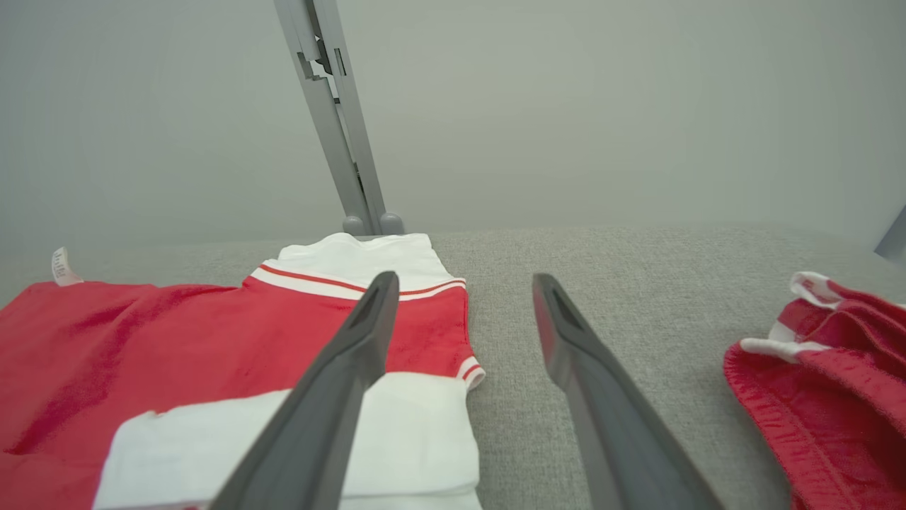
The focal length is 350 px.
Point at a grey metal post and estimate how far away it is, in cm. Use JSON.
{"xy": [333, 106], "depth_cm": 53.6}
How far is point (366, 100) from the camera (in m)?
0.528
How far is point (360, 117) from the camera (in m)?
0.544
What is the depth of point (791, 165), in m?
0.519
